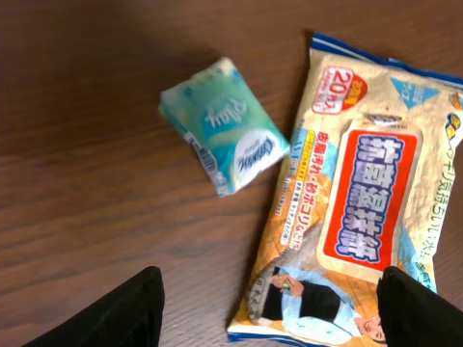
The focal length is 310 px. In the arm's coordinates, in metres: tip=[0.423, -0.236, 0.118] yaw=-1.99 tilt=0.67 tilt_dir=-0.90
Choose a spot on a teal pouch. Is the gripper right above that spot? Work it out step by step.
Teal pouch: pixel (211, 107)
Going straight down, the gripper lands at: (202, 246)
Error right in the picture ≈ -0.004 m
Error up in the picture ≈ 0.083 m
Picture right, in the arm's axes = (cos(yaw), sin(yaw)) = (cos(-1.99), sin(-1.99)) = (-0.407, -0.913)
Picture up, in the arm's axes = (-sin(yaw), cos(yaw)) = (0.913, -0.407)
Move = error right · picture right + error up · picture up = -0.004 · (-0.407, -0.913) + 0.083 · (0.913, -0.407) = (0.077, -0.030) m
Goal = tip + move = (0.423, -0.236) + (0.077, -0.030) = (0.500, -0.266) m
Length of the move = √(0.077² + (-0.030)²) = 0.083 m
Lined up (within 0.02 m)? 0.083 ≥ 0.02, so no
